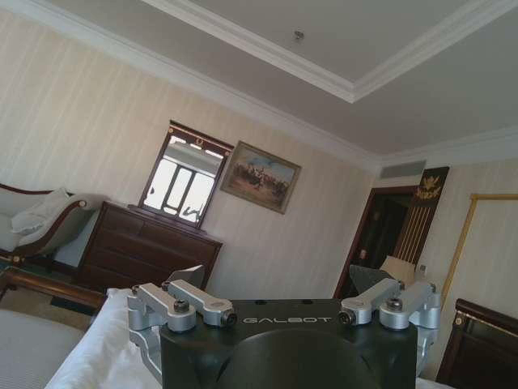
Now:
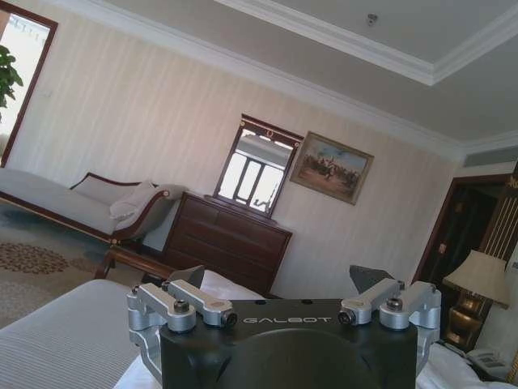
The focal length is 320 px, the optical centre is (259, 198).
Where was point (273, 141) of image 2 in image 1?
[203, 149]
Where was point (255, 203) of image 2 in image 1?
[185, 212]
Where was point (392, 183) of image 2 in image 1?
[318, 193]
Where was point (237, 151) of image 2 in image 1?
[166, 158]
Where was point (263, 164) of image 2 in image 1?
[194, 171]
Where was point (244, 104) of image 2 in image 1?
[172, 110]
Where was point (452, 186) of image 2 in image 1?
[371, 196]
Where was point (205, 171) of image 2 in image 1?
[129, 179]
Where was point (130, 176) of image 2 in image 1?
[39, 183]
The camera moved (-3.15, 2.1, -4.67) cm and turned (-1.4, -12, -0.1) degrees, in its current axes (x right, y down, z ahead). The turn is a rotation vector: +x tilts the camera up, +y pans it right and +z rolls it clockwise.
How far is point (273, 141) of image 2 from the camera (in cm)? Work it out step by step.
In image 1: (203, 149)
Lens distortion: small
Corrected for the turn = (203, 149) rotated by (1.4, 12, 0.1) degrees = (271, 142)
Parallax in x = 271 − 273 = -2 px, too small to triangulate
Estimated depth ≈ 360.4 cm
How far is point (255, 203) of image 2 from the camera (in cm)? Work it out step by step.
In image 1: (185, 212)
Lens distortion: small
Corrected for the turn = (185, 212) rotated by (1.4, 12, 0.1) degrees = (253, 204)
Parallax in x = 253 − 255 = -2 px, too small to triangulate
Estimated depth ≈ 363.1 cm
